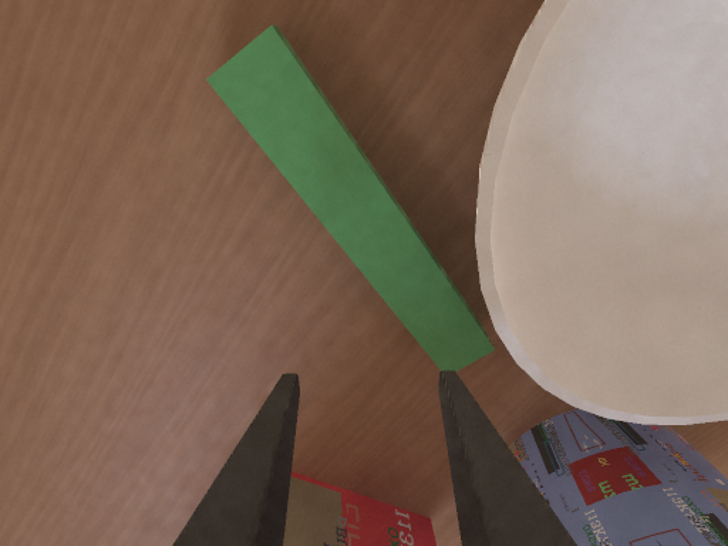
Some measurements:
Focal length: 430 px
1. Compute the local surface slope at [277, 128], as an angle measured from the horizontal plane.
0°.
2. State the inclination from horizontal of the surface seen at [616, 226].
4°.
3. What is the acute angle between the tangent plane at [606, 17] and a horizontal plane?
38°.
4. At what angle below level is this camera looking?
60°.
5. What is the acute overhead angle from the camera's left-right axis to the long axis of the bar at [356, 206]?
56°.
